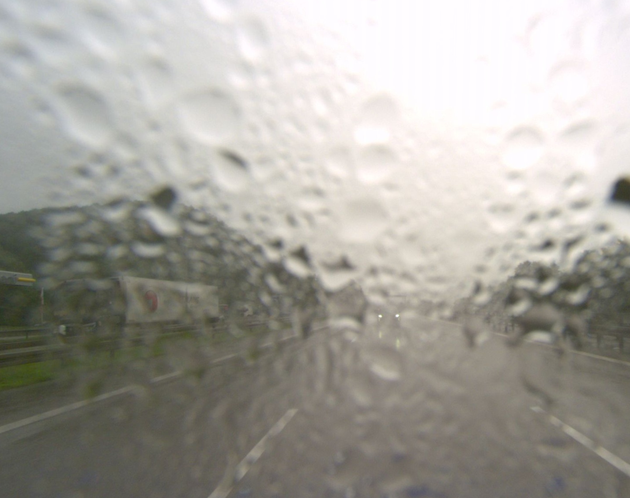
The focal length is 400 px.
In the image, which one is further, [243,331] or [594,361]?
[243,331]

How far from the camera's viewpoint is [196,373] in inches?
450

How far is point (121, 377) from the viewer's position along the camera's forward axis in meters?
10.9

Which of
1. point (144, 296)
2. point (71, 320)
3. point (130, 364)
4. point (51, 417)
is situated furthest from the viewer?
point (144, 296)

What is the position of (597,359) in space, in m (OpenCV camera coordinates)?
(8.02, 3.07, 9.89)

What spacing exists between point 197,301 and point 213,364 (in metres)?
23.7

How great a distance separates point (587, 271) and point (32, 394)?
65254 mm

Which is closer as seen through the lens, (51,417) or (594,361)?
(51,417)

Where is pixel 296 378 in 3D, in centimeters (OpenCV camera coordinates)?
(-41, 320, 968)

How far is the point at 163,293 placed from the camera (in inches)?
1211

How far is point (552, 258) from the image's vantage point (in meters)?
70.1

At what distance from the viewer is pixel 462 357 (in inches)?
464

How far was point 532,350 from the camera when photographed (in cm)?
1240

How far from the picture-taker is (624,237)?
46377 mm

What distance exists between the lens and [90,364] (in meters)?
13.4

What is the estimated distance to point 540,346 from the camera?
13.5 meters

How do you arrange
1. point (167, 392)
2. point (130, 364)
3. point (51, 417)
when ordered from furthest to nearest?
1. point (130, 364)
2. point (167, 392)
3. point (51, 417)

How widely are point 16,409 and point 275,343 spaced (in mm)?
12360

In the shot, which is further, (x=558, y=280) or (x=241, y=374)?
(x=558, y=280)

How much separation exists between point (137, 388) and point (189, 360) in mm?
4962

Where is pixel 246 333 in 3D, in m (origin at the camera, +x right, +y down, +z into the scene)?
(-4.21, 5.61, 26.78)

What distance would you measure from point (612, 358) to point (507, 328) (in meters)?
13.5

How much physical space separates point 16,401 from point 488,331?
66.6 ft
